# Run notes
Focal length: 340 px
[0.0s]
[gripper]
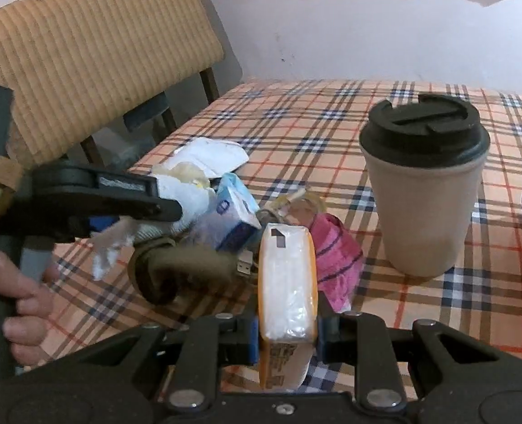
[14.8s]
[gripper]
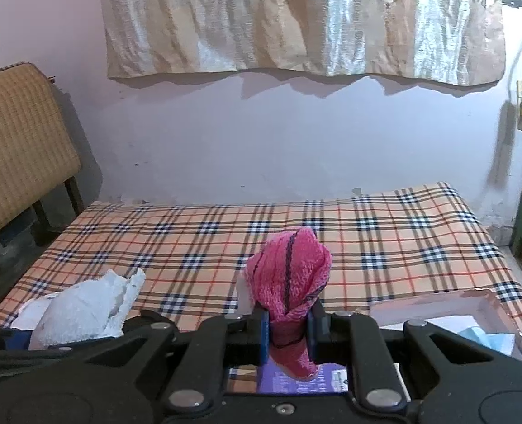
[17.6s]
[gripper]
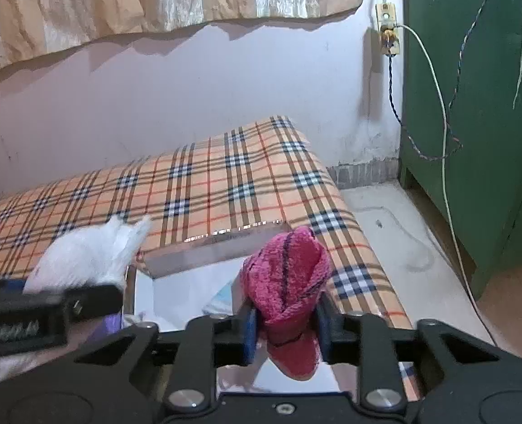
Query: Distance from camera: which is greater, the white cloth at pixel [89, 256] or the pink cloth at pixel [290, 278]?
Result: the white cloth
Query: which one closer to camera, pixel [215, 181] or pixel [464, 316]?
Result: pixel [215, 181]
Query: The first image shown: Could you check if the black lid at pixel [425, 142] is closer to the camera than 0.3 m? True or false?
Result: true
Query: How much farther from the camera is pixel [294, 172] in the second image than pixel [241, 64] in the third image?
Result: 0.173 m
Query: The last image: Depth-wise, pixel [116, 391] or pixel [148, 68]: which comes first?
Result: pixel [116, 391]
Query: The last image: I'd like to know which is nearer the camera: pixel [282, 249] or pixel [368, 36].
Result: pixel [282, 249]
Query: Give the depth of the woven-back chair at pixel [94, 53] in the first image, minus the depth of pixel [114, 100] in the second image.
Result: -0.362 m
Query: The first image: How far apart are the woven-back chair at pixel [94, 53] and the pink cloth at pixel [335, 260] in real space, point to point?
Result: 0.843 m
